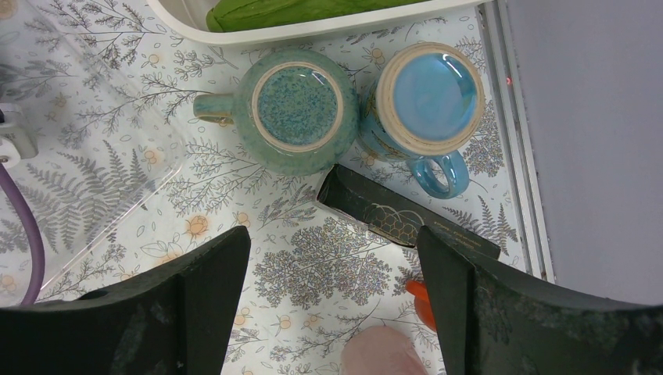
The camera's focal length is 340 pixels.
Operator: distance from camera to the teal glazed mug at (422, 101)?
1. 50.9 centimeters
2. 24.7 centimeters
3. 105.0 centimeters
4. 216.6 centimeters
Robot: 2. 24.7 centimeters
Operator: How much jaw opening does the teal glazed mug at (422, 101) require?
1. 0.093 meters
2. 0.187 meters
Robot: 1. 0.093 meters
